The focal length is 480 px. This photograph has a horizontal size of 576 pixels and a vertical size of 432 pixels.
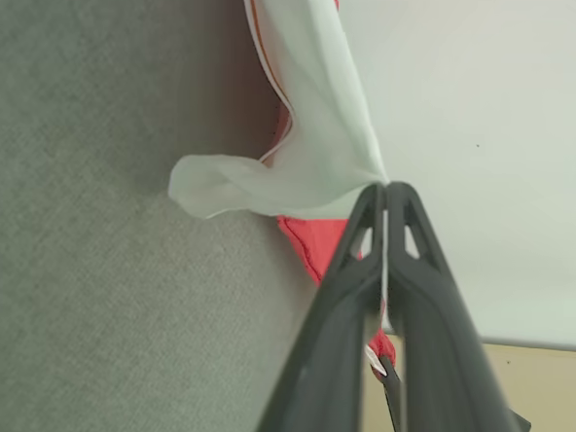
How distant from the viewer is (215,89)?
0.915 feet

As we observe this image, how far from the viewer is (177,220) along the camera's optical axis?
255mm

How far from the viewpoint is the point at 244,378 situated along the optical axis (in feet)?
1.20

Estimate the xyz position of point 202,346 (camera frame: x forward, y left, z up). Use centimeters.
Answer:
(30.1, 4.9, -7.8)

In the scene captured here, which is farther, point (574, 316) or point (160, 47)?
point (574, 316)

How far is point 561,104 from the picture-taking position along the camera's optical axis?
21.58 inches

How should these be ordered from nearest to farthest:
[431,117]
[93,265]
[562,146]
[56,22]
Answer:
[56,22] → [93,265] → [562,146] → [431,117]

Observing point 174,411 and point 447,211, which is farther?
point 447,211

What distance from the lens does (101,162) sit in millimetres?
203

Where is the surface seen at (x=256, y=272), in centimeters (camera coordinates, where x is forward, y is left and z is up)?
(36.2, 2.1, -4.2)

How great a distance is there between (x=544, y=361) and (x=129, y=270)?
979 mm

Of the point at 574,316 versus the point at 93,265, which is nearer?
the point at 93,265

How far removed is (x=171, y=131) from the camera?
0.24m

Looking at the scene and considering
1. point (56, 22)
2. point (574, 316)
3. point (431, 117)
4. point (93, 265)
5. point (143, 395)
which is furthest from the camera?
point (574, 316)

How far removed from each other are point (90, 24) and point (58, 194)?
0.211 feet

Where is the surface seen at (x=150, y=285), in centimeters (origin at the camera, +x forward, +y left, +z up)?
(24.5, 6.4, -3.3)

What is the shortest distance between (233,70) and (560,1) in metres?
0.51

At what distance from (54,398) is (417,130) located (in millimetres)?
683

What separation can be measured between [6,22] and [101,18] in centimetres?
4.1

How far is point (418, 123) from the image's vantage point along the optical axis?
75.9 cm

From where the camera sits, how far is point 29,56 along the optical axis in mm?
166

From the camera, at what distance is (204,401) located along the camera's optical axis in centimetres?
31.0

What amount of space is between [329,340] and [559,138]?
2.095 ft
